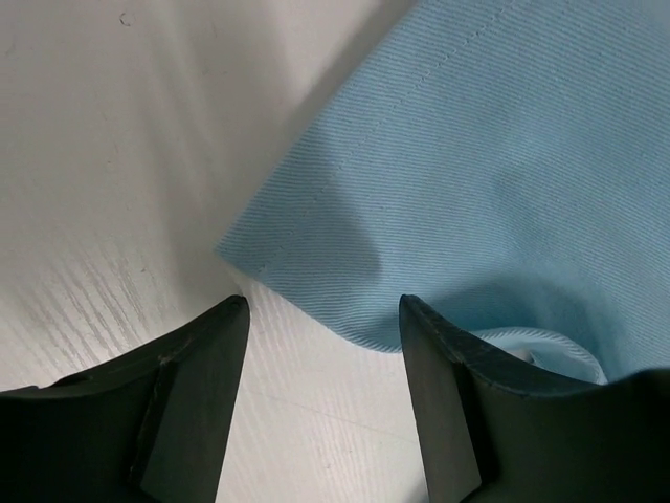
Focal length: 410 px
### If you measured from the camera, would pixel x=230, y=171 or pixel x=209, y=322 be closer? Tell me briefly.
That would be pixel x=209, y=322.

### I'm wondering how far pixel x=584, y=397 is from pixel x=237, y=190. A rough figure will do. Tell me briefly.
roughly 5 in

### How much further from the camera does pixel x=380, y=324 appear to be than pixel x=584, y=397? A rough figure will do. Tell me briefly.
It's 5 in deeper.

